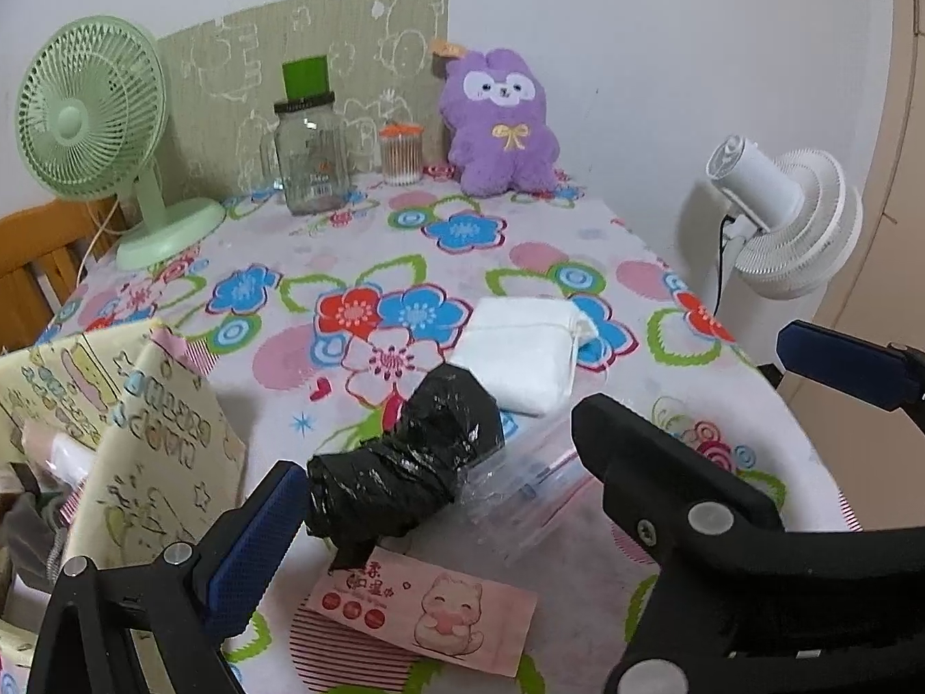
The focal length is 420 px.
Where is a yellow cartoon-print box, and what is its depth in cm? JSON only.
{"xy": [151, 437], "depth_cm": 12.0}
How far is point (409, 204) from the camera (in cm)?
46.2
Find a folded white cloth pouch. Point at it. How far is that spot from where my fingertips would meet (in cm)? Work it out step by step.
Where the fingertips would meet: at (475, 456), depth ≈ 13.1 cm
Folded white cloth pouch: at (524, 351), depth ≈ 23.5 cm
Ahead = object depth - fingertip depth = 23.5 - 13.1 = 10.4 cm
Right of the fingertips ≈ 2.7 cm
Down from the fingertips ≈ -3.2 cm
Distance = √(ahead² + right² + down²) = √(10.4² + 2.7² + (-3.2)²) = 11.2 cm
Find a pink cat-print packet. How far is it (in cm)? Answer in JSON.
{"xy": [424, 614], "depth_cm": 14.3}
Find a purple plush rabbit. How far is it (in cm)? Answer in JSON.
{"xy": [500, 122], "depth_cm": 44.3}
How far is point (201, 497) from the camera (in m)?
0.15
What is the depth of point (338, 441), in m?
0.22
